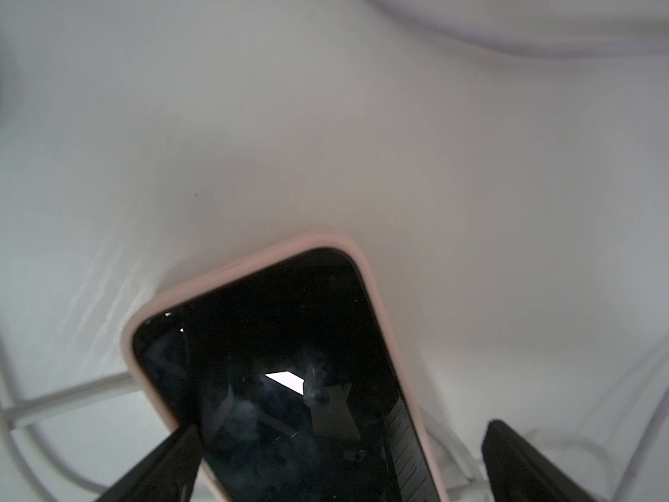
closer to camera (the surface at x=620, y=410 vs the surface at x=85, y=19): The surface at x=85, y=19.
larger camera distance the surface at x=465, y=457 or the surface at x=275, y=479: The surface at x=465, y=457.
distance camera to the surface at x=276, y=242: 101 millimetres.
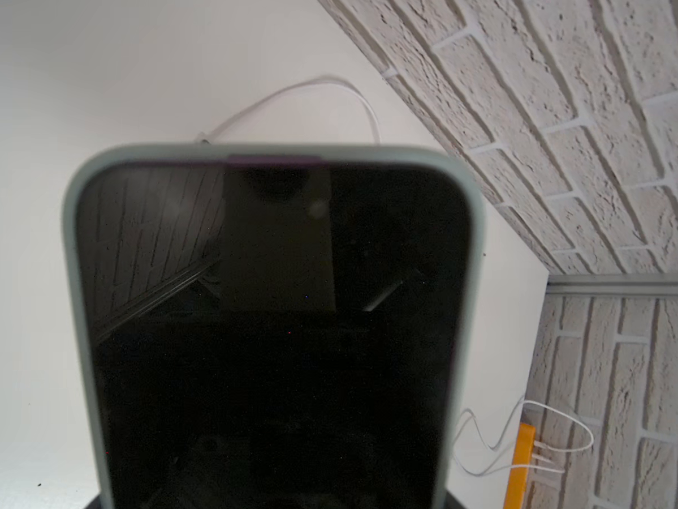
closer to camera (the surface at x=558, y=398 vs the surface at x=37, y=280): The surface at x=37, y=280.
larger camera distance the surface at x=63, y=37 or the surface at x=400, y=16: The surface at x=400, y=16.
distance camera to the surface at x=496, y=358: 681 millimetres.
